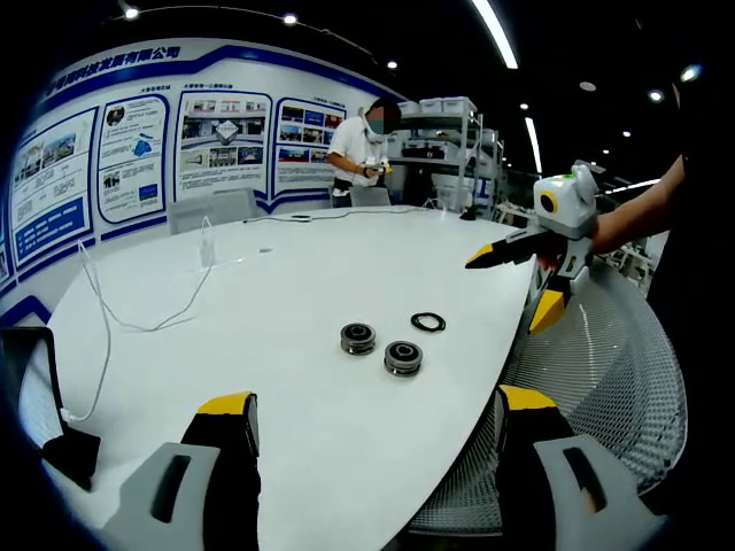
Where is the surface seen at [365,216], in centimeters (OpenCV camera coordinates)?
(-4.0, -34.3, 123.8)

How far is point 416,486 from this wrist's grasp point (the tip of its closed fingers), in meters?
0.099

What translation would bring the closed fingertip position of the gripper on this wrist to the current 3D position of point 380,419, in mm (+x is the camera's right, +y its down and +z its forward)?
(3, 65, 78)

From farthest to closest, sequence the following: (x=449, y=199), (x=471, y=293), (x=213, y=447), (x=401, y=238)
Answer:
(x=449, y=199)
(x=401, y=238)
(x=471, y=293)
(x=213, y=447)

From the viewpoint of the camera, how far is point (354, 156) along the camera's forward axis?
63.48 inches

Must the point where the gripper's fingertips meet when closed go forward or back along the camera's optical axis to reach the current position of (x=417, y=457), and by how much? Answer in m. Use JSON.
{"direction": "forward", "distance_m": 0.041}

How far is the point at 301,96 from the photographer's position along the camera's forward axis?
6.427 feet

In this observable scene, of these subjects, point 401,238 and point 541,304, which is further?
point 401,238

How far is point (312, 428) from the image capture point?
0.177 meters

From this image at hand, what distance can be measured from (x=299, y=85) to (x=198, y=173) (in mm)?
1394

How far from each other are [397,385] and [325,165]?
9.333 ft

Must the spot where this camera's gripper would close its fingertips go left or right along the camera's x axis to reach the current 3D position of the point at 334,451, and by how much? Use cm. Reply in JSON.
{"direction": "left", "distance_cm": 3.5}

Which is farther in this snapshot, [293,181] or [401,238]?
[293,181]

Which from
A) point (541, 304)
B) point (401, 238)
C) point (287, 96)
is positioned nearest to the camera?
point (541, 304)

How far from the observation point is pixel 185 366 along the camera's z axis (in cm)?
21.0

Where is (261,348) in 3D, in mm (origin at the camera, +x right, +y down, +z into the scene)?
(-136, 80, 265)

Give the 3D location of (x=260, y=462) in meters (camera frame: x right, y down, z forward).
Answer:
(-0.089, 0.141, 0.137)

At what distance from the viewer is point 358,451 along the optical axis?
16.1cm

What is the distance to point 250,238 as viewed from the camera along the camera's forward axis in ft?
2.413

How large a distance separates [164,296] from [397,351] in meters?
0.438

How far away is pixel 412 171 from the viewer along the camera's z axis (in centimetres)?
288.9

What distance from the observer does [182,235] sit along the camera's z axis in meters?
0.767

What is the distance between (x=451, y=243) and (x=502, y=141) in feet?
12.213

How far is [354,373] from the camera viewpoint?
0.246m

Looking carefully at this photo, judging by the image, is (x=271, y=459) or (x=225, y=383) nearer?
(x=271, y=459)

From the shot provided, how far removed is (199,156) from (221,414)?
2310mm

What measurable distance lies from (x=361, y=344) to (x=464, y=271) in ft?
1.271
